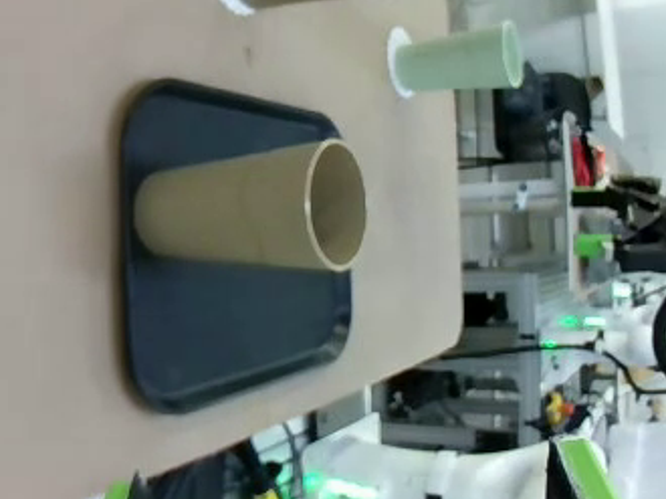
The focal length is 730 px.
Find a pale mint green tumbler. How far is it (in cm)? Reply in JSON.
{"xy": [473, 59], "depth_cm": 90.4}
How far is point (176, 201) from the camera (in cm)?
51.4
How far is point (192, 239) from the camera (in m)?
0.511
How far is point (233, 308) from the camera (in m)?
0.634
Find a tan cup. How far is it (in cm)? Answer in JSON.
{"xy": [285, 207], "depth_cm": 45.4}
